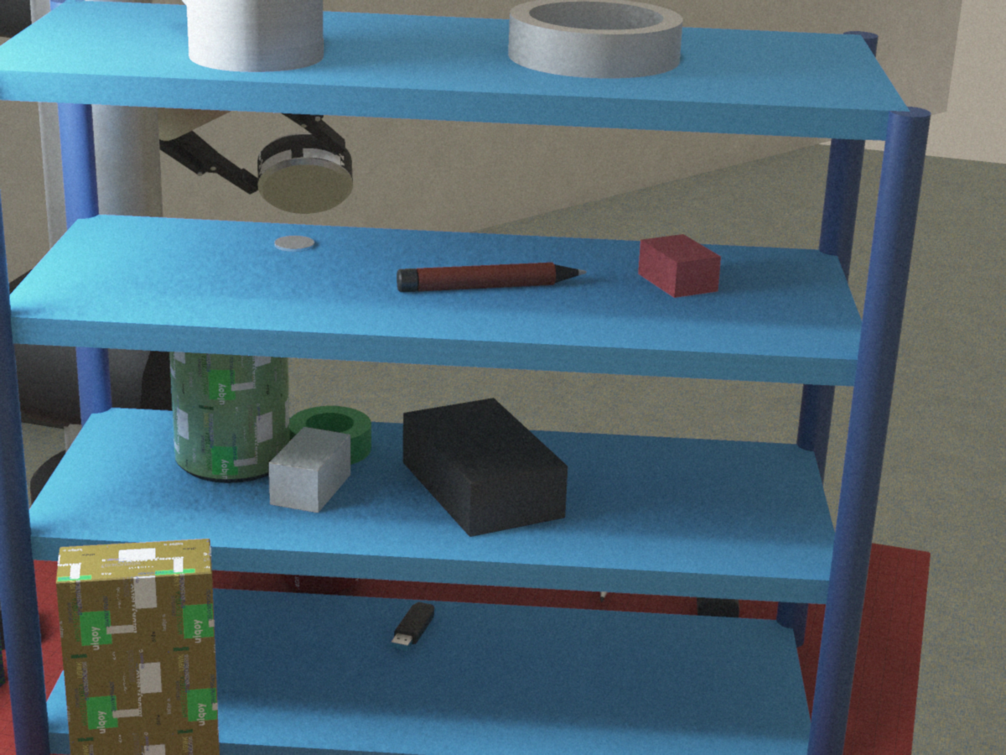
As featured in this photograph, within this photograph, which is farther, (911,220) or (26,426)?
(26,426)

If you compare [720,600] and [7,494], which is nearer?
[7,494]

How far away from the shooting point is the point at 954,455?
11.531ft

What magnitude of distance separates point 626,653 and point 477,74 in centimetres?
44.3

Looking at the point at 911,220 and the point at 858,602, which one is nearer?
the point at 911,220

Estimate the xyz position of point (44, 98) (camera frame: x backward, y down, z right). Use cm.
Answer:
(-89.8, -14.8, -24.3)

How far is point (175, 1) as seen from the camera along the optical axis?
385.5cm

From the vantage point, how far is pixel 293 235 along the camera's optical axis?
42.96 inches

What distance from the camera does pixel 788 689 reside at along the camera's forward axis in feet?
3.72

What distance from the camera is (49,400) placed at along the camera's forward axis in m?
1.28

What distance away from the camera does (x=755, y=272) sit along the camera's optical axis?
105.6cm

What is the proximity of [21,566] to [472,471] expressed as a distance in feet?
0.90

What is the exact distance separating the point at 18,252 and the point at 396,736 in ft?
9.69

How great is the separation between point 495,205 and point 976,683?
7.727 ft

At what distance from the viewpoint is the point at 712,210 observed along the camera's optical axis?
495.1 cm

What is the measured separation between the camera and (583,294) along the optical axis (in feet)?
3.31

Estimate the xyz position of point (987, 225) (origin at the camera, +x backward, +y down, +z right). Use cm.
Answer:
(-491.4, -44.1, 140.3)

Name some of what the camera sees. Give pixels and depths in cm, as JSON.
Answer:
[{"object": "can", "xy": [303, 174], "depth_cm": 150.2}, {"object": "marker", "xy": [483, 277], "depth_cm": 100.6}]
